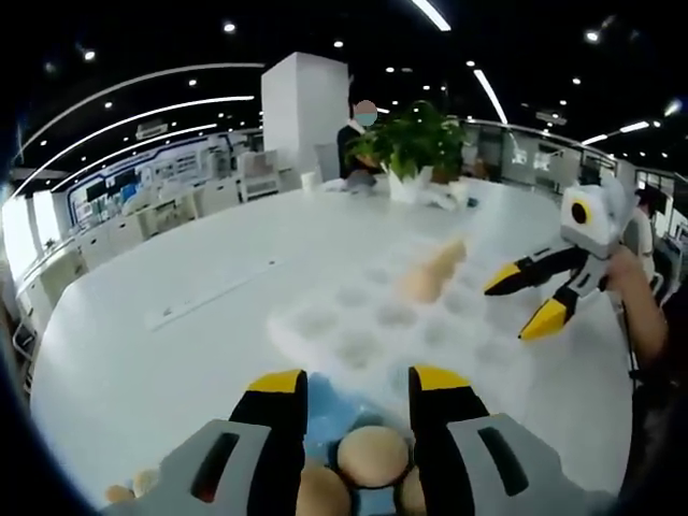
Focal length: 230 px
How much greater is the camera distance to the spot at pixel (474, 95) than to the spot at pixel (245, 169) (metres)?

About 1.25 m.

hey which is further back, the spot at pixel (476, 159) or the spot at pixel (196, 382)

The spot at pixel (476, 159).

I need to know which of the spot at pixel (347, 440) and the spot at pixel (181, 212) is farther from the camera.

The spot at pixel (181, 212).

What's the range from the camera to the spot at pixel (261, 335) (metres)?

About 0.23 m.

Between the spot at pixel (347, 440) and the spot at pixel (196, 382), how far is it (metres)?

About 0.17 m.

If I drew a straight line from the spot at pixel (261, 335) to the spot at pixel (476, 159), how long would it be (metres)?

About 6.25 m.

what is distance between the spot at pixel (245, 169) and the spot at pixel (474, 95)
I need it in metres.

About 5.07 m.

